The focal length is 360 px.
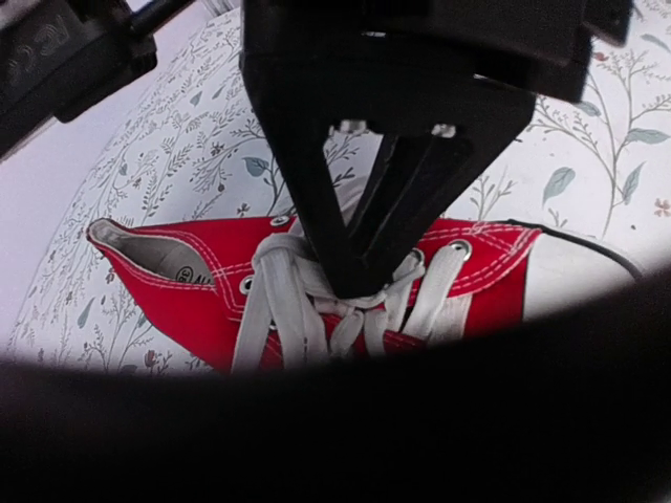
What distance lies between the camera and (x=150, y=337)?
0.211 m

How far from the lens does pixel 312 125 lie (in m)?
0.067

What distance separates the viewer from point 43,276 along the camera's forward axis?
35.2 cm

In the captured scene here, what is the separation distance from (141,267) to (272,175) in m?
0.109

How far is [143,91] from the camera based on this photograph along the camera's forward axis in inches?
19.35

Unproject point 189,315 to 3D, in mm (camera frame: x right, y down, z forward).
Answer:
(-61, 29, 141)

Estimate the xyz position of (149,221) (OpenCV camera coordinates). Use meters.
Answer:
(-0.156, -0.021, 0.278)

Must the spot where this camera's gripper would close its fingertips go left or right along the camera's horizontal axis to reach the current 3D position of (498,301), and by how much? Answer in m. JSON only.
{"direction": "right", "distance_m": 0.049}

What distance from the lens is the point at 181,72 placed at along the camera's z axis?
44.4 cm

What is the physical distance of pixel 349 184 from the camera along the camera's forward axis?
199mm

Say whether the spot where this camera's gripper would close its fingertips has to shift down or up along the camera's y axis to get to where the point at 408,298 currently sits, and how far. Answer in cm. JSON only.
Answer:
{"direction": "up", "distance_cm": 3.6}

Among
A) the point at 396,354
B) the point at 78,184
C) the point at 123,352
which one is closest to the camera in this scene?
the point at 396,354

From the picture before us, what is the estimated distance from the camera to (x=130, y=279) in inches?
6.12

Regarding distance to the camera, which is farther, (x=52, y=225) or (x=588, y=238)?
(x=52, y=225)

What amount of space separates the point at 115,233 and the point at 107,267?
0.146 m

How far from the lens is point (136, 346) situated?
0.700 ft

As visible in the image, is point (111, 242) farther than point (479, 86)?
Yes

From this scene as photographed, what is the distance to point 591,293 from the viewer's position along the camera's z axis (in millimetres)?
87

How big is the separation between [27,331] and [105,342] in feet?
0.684

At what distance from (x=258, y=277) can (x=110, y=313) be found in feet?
0.676

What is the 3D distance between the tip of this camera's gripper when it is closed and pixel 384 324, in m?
0.035

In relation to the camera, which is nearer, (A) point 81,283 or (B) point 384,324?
(B) point 384,324

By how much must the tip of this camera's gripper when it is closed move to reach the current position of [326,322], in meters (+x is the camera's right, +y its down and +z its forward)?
(-0.002, -0.028, 0.018)

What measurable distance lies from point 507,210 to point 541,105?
3.01 inches

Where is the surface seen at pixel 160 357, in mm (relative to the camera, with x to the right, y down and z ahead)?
(-107, 69, 199)

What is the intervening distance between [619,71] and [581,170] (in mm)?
94

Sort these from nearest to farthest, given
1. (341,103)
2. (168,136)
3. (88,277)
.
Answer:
(341,103) → (88,277) → (168,136)
